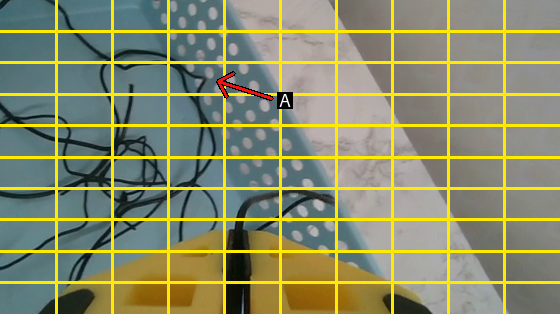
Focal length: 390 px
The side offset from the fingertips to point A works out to 2 cm to the left.
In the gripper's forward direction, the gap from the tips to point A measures 20 cm.
